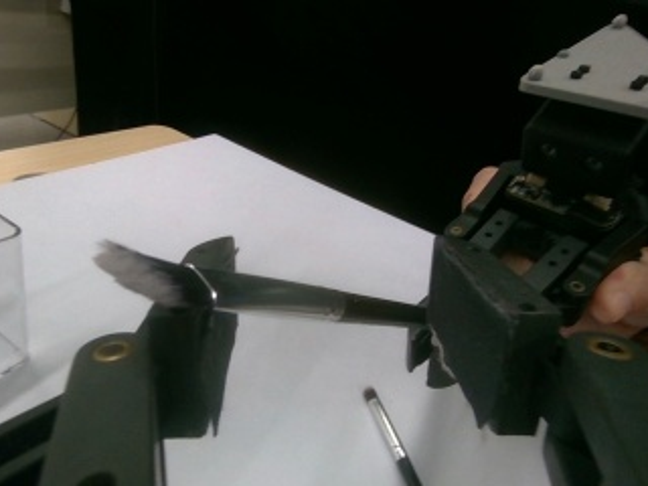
### What's the camera's distance to the spot at pixel (302, 171) (millimetres)?
1210 mm.

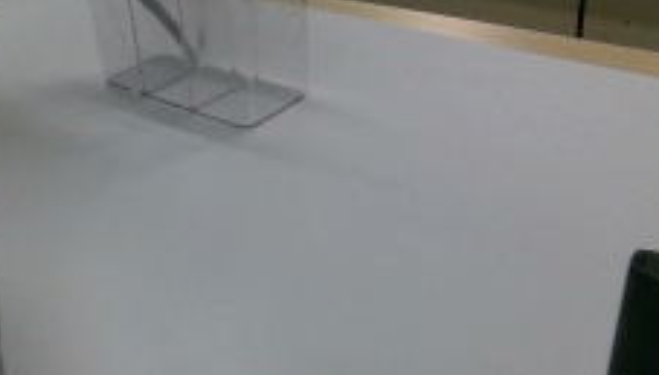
### What's the camera's distance to the spot at pixel (105, 300) (millimetres)?
232 mm.

